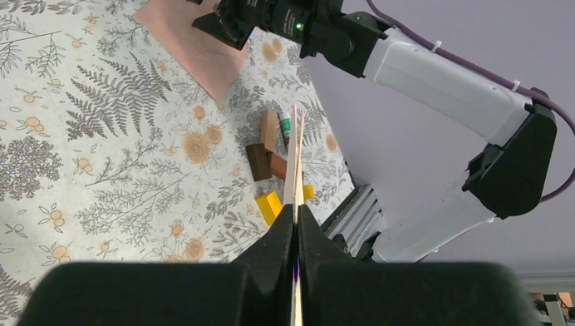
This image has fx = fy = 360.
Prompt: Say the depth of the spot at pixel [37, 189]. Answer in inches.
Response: 14.0 inches

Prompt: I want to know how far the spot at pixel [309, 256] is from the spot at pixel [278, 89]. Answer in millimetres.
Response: 631 millimetres

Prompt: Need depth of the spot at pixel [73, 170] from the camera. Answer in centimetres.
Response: 38.5 centimetres

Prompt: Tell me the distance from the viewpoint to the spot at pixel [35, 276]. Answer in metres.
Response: 0.339 metres

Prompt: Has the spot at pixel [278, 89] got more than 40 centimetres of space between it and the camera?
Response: Yes

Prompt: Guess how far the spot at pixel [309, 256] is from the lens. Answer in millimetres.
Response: 87 millimetres

